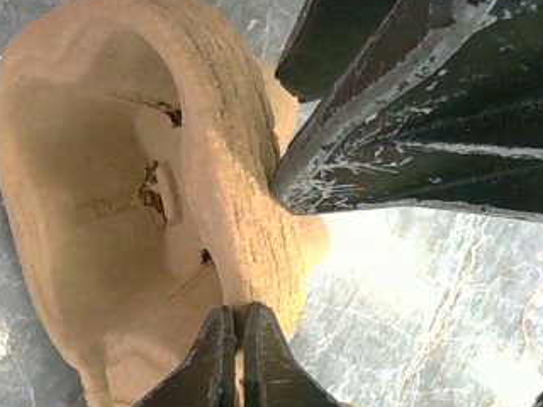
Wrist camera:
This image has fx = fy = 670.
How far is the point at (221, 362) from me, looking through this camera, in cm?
10.9 cm
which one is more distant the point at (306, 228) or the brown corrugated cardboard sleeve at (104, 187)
the brown corrugated cardboard sleeve at (104, 187)
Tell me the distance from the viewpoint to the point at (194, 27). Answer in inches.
5.8 in
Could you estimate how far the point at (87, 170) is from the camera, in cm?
20.1 cm
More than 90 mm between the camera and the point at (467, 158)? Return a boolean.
true
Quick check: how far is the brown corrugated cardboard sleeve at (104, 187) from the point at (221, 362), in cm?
10.9 cm
